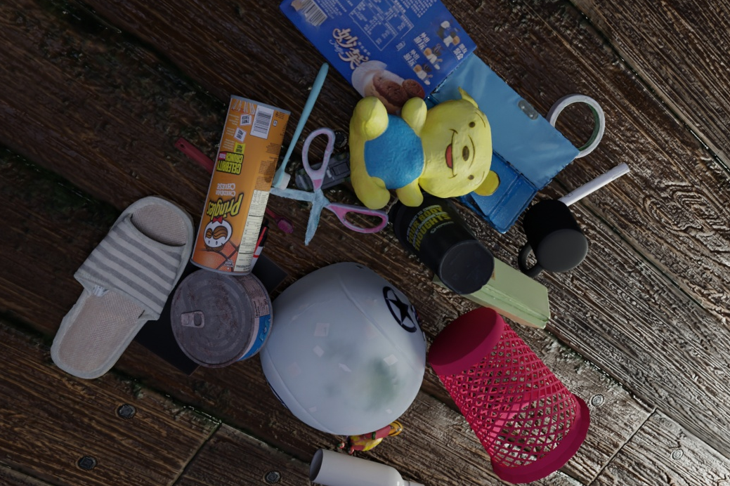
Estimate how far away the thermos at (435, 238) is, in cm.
85.7
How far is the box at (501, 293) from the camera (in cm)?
99.6
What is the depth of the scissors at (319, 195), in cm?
86.8
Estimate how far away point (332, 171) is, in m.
0.860
